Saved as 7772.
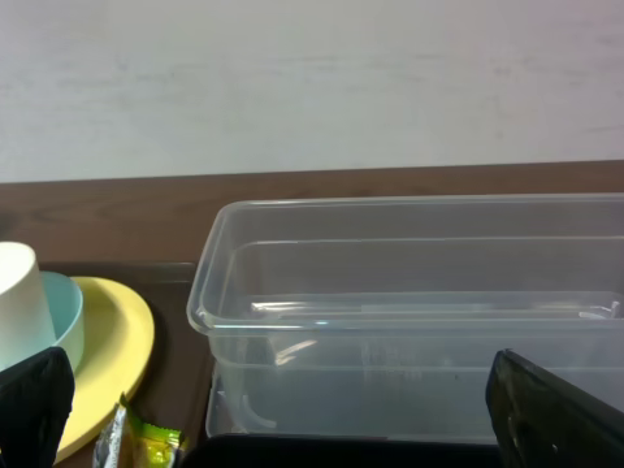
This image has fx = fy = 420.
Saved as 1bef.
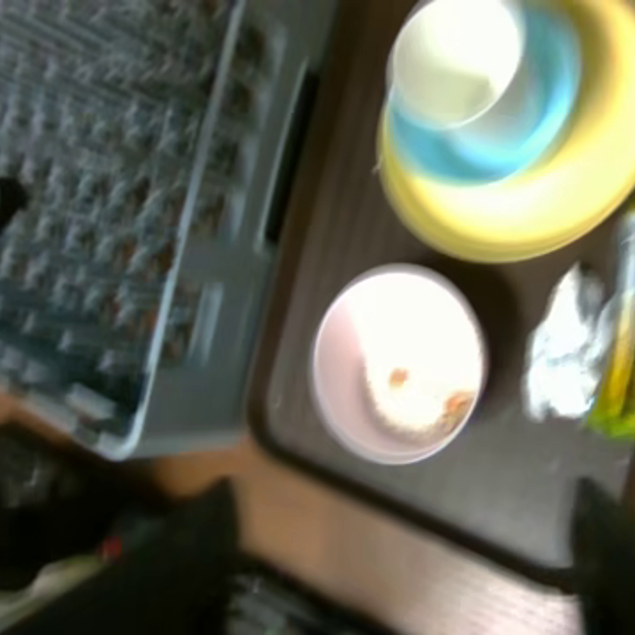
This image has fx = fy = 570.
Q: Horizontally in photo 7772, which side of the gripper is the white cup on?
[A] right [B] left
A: B
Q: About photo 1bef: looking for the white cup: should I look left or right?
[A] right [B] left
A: A
